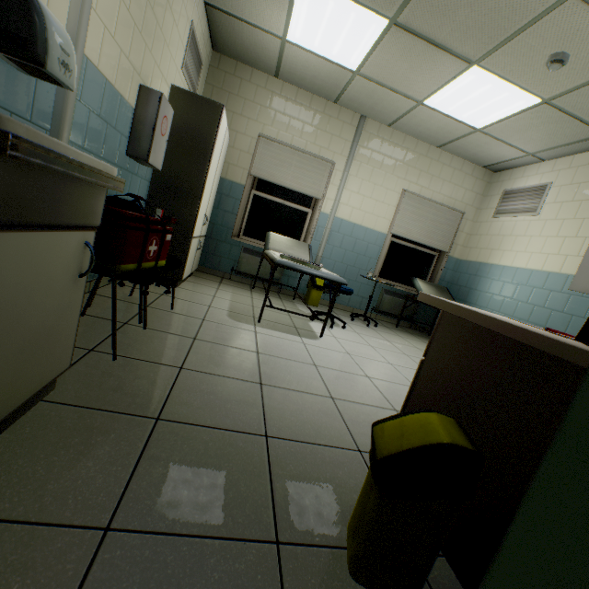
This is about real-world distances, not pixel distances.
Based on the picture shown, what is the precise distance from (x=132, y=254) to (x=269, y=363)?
47.2 inches

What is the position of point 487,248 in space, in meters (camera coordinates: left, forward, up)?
(-3.44, 5.25, 0.83)

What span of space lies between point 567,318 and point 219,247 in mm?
5058

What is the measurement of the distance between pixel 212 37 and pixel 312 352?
4.50 meters

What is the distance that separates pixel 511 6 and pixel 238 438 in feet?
12.5

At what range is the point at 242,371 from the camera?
1.99 metres

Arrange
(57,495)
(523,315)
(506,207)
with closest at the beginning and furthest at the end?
(57,495), (523,315), (506,207)

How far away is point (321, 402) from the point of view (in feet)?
6.23

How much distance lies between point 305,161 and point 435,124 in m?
2.07

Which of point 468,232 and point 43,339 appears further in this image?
point 468,232

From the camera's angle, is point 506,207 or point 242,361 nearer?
point 242,361

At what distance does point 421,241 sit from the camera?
558 cm

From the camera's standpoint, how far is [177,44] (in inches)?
120

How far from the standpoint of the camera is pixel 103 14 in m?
1.80

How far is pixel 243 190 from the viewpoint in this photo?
490 cm

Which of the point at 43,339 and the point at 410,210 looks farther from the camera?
the point at 410,210

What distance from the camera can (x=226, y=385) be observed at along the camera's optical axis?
176cm

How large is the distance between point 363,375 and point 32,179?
2454mm

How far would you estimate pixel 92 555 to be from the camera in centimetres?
76

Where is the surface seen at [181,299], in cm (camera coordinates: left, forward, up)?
(121, 317, -5)

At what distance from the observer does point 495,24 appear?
263 cm

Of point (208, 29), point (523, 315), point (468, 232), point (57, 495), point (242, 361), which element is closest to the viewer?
point (57, 495)

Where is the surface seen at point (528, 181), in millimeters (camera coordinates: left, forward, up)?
(-3815, 4797, 1836)
